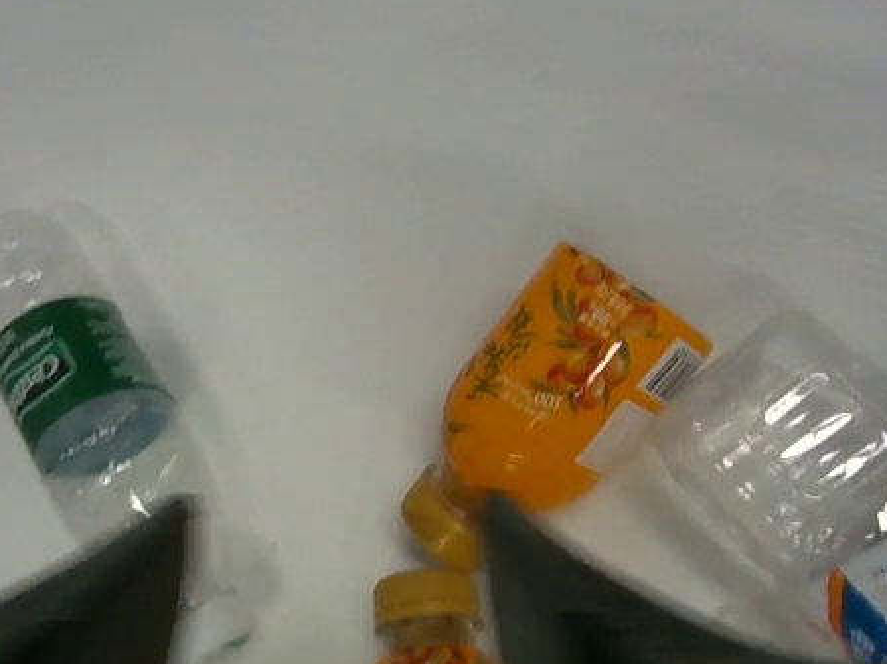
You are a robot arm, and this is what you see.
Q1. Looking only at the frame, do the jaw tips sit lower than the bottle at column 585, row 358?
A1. yes

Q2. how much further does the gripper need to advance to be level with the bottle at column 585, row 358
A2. 0.087 meters

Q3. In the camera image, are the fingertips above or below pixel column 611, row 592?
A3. above

